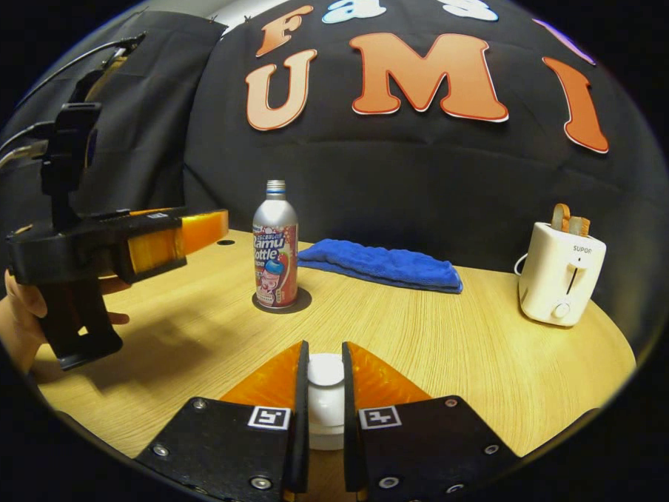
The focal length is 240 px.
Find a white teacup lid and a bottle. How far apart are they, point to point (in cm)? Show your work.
White teacup lid: pixel (325, 375), depth: about 11.0 cm
Bottle: pixel (275, 255), depth: about 30.0 cm
Gap across the image: about 8.8 cm
Depth gap = 30.0 - 11.0 = 19.0 cm
Distance = sqrt(gap across the image^2 + depth gap^2) = sqrt(8.8^2 + 19.0^2) = 20.9 cm
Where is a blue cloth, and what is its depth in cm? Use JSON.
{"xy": [380, 264], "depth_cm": 44.7}
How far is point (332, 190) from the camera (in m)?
0.60
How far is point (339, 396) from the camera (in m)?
0.09
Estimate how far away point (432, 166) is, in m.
0.45
